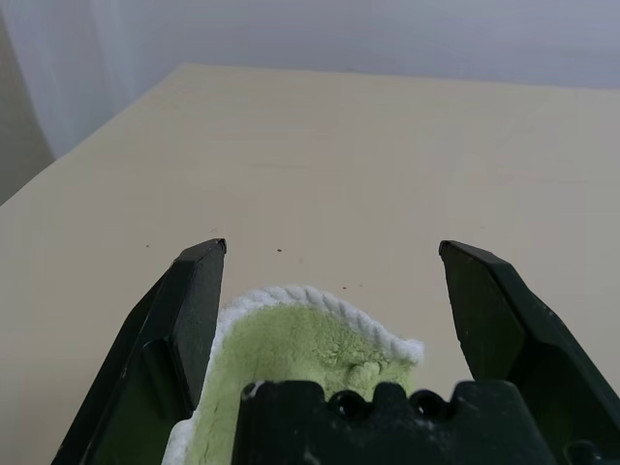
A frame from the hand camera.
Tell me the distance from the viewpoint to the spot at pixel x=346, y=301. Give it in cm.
27.8 cm.
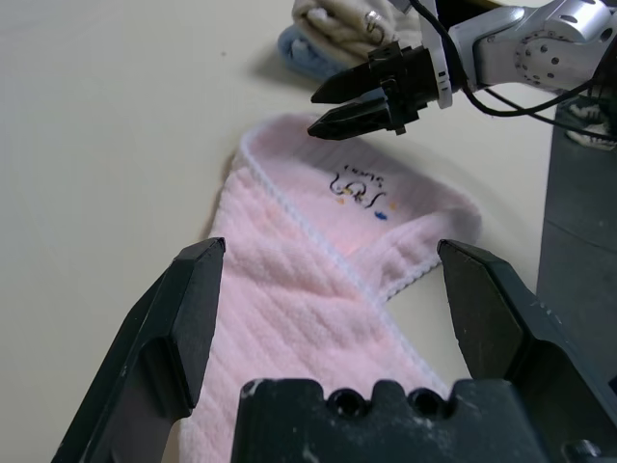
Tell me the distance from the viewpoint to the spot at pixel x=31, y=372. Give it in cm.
20.2 cm.
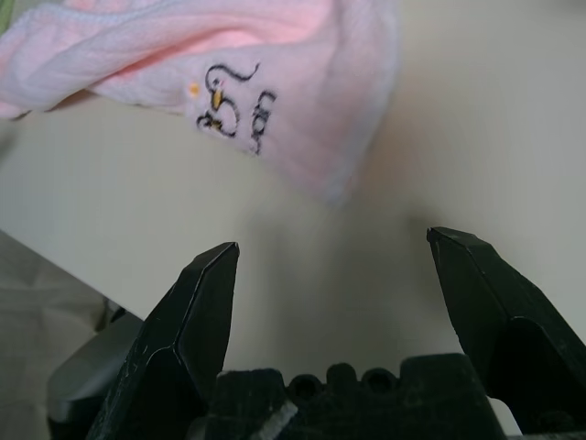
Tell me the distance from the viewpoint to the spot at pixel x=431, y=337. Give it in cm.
14.0 cm.
